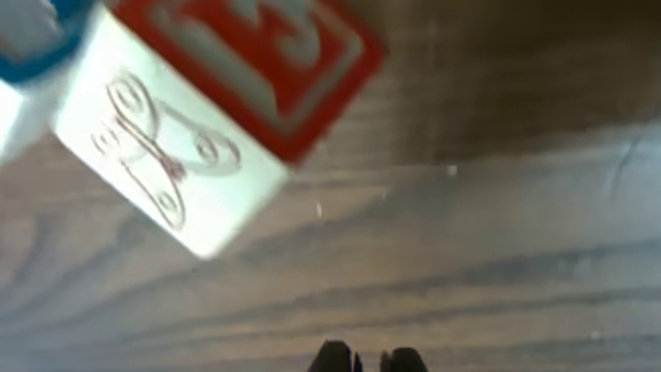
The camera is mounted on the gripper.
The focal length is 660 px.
### Which one is farther, camera-wise: the spot at pixel (x=23, y=352) or the spot at pixel (x=61, y=79)?
The spot at pixel (x=23, y=352).

### Need the closer of the spot at pixel (x=558, y=146) and the spot at pixel (x=207, y=269) to the camera.
The spot at pixel (x=558, y=146).

### Say which is more distant from the camera: the spot at pixel (x=255, y=15) or the spot at pixel (x=225, y=267).
The spot at pixel (x=225, y=267).

